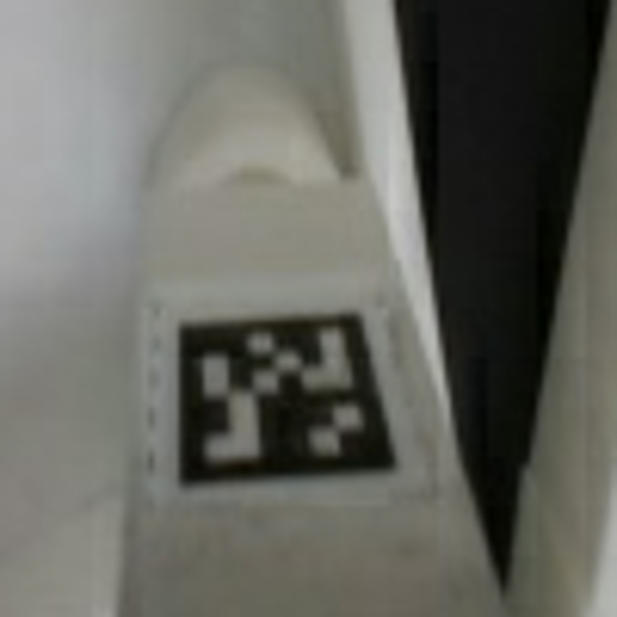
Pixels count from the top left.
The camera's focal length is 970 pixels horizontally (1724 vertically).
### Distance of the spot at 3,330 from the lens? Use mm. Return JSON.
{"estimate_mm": 163}

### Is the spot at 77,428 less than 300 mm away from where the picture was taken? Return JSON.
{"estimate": true}

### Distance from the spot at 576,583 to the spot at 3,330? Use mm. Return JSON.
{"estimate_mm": 98}

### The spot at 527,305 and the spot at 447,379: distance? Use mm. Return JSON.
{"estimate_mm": 16}

